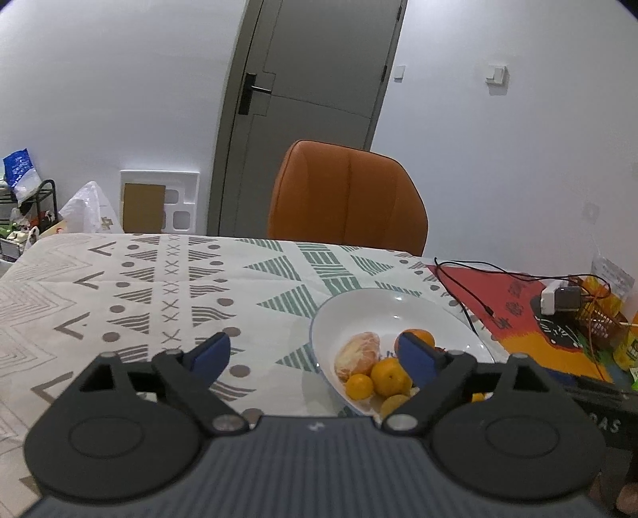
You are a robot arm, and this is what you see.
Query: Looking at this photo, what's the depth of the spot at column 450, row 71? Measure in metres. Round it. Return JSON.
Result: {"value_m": 1.02}
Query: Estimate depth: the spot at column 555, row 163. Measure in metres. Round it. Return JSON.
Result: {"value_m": 0.65}
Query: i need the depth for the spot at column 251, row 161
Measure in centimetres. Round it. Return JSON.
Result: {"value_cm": 154}
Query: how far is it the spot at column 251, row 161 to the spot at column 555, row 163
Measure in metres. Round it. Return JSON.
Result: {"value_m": 1.44}
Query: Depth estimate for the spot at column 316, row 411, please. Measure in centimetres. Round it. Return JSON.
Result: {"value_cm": 23}
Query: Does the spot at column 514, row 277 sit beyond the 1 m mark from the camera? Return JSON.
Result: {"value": false}
